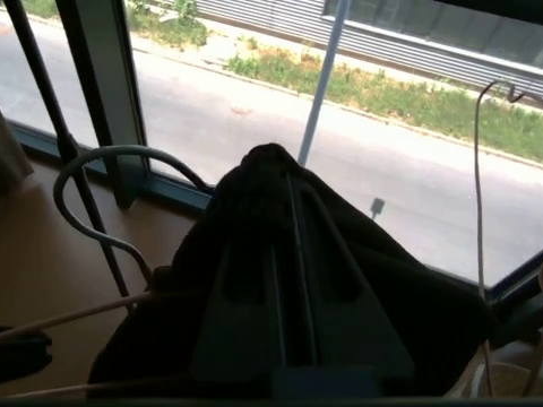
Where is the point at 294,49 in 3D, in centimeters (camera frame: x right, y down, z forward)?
(6.9, -46.7, 110.9)

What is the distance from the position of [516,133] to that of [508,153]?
75mm

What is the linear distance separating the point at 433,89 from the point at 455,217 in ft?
1.824

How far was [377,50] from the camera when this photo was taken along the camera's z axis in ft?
3.420

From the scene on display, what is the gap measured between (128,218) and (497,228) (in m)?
1.404

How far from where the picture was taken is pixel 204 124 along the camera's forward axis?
4.677 feet

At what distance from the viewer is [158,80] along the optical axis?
132.2cm

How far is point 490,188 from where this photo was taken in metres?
1.286

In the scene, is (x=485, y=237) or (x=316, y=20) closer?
(x=316, y=20)

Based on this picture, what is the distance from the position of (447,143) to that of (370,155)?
24.6cm

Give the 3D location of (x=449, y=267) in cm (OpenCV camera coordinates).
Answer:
(74.5, 26.8, 157.5)

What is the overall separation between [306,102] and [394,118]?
287mm

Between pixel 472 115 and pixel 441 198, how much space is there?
35.8cm

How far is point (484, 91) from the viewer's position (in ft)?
3.353

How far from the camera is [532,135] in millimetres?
1110

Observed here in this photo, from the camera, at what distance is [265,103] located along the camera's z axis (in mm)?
1283

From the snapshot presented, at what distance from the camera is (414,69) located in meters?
1.056

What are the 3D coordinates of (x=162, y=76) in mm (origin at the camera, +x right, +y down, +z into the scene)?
(-396, -461, 1301)

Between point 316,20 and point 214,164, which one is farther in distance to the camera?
point 214,164

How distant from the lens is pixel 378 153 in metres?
1.313

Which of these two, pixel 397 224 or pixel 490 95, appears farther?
pixel 397 224
